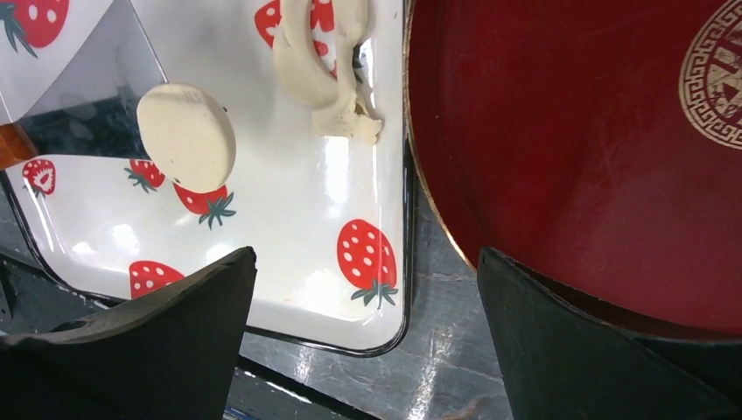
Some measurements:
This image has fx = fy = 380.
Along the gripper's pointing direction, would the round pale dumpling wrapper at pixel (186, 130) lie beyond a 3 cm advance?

yes

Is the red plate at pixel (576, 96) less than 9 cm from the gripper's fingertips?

no

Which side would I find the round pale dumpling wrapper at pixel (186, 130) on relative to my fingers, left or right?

left

